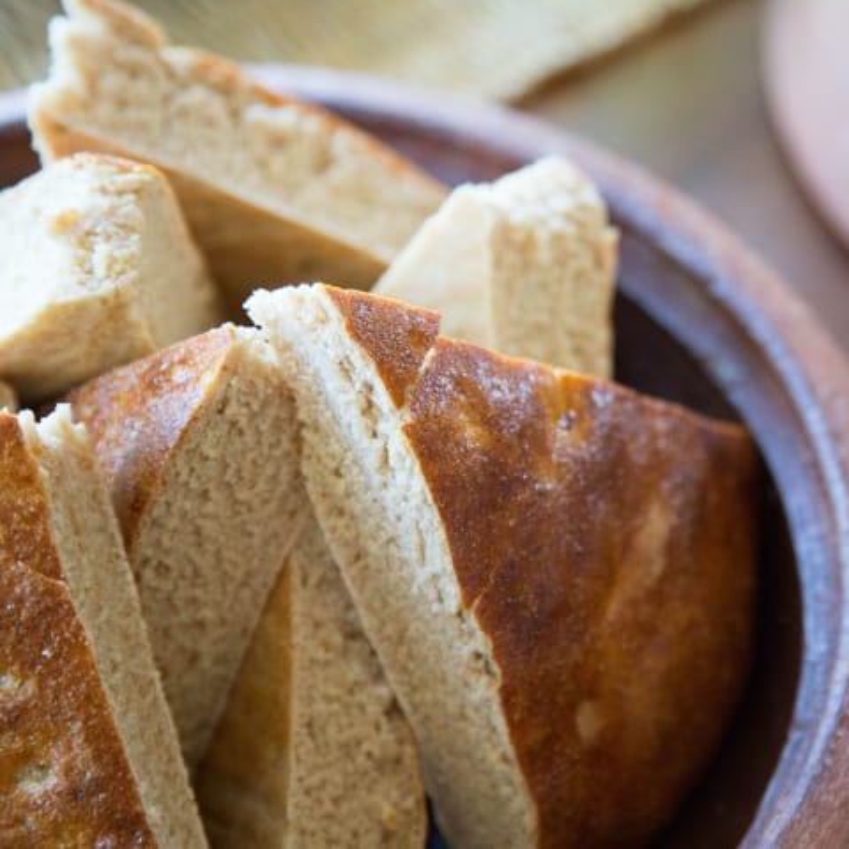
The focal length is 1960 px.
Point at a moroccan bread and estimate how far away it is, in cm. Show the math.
Position in the image: (198, 503)
Edge pixels: (195, 336), (195, 764)
Apparent span = 764 - 336 = 428 px
Real span ≈ 7.5 cm
Depth = focal length * real span / apparent span = 1960 * 7.5 / 428 = 34.3 cm
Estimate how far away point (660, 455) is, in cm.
37.2
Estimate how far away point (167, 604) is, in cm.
35.0
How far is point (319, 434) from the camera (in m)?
0.344
